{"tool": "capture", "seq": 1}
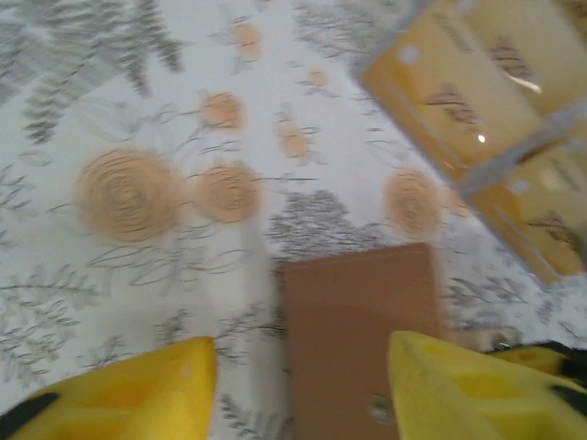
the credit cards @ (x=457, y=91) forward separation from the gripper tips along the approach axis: 0.131 m
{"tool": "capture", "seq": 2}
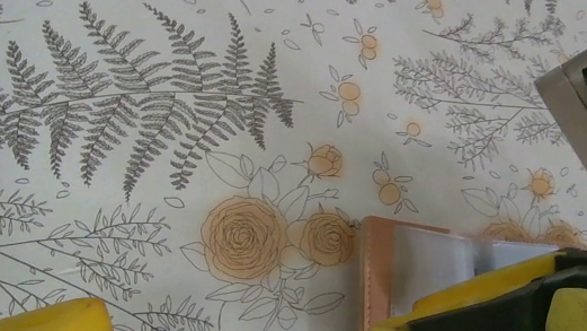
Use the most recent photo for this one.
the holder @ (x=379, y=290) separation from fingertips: 0.121 m
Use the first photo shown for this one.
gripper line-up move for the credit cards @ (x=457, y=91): 0.084 m right and 0.051 m up
